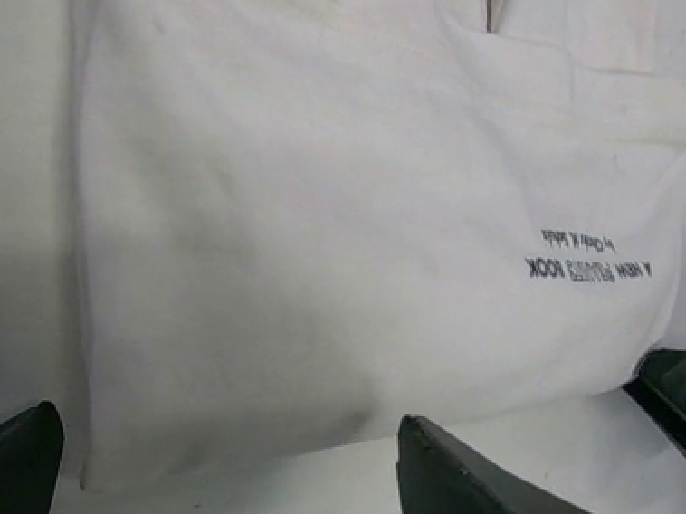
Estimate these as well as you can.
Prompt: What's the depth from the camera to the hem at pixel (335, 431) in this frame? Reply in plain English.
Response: It's roughly 166 millimeters from the lens.

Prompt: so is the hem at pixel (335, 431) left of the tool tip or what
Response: No

